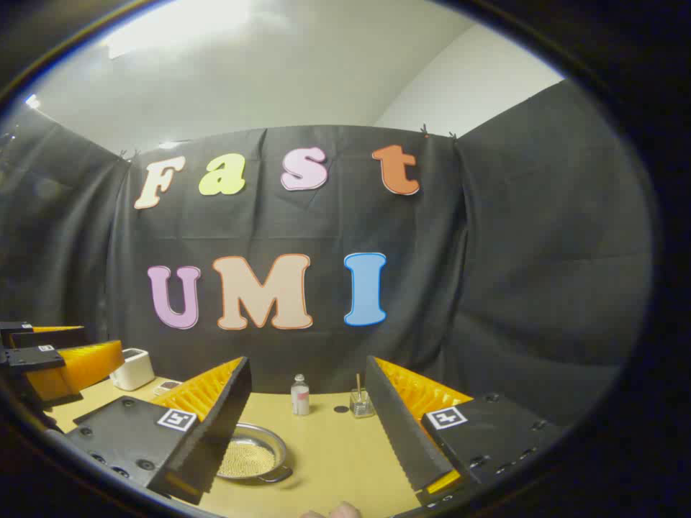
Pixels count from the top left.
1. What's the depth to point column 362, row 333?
Depth: 87.8 centimeters.
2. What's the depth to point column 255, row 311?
Depth: 81.5 centimeters.
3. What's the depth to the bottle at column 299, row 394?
Depth: 63.9 centimeters.
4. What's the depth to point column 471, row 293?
Depth: 88.4 centimeters.
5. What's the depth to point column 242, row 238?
Depth: 84.8 centimeters.
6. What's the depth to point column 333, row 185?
Depth: 93.2 centimeters.
